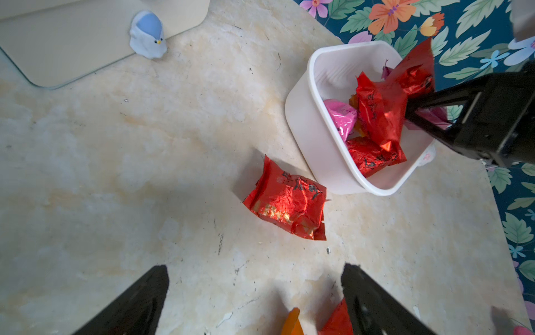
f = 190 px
**Question:** Tapping the small white plush toy at 147,42 on its right side as the camera sees it: will that move the small white plush toy at 147,42 away from the red packet at 287,199?
A: no
B: yes
**Answer:** B

**Question:** Is the gripper's left side, from the camera's view, the side facing the small white plush toy at 147,42?
A: no
B: yes
**Answer:** B

